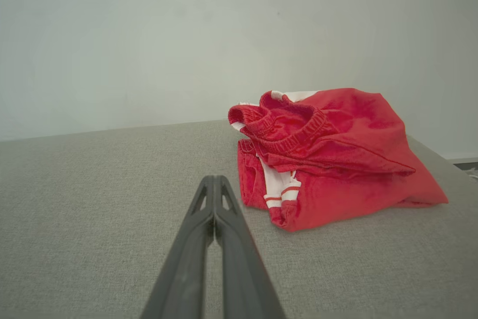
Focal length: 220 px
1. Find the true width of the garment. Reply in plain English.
The real-world width of the garment is close to 185 millimeters.
